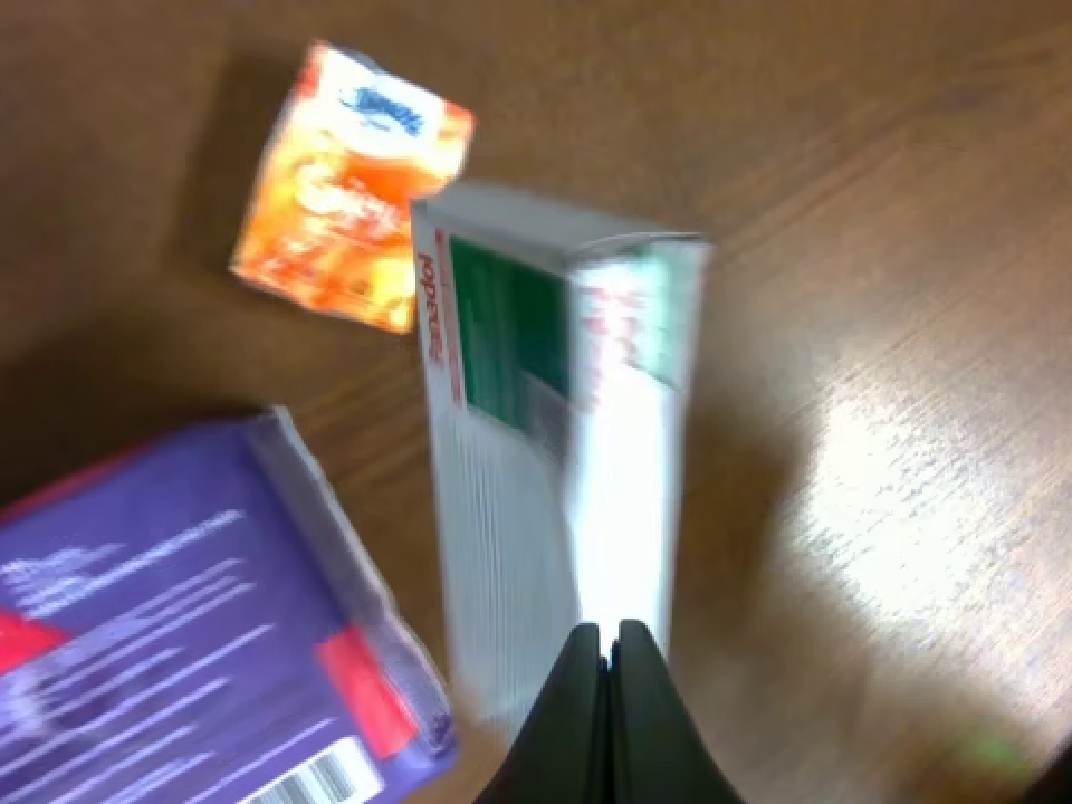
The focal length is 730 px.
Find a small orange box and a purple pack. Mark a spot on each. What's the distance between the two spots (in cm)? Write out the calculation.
Small orange box: at (349, 190), depth ~ 21.7 cm
Purple pack: at (123, 648), depth ~ 17.3 cm
Offset across the image ~ 12.9 cm
Depth offset = 21.7 - 17.3 = 4.4 cm
Distance = sqrt(offset across the image**2 + depth offset**2) = sqrt(12.9**2 + 4.4**2) = 13.6 cm
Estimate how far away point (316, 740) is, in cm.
18.8
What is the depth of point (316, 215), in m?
0.214
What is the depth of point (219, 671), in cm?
18.0
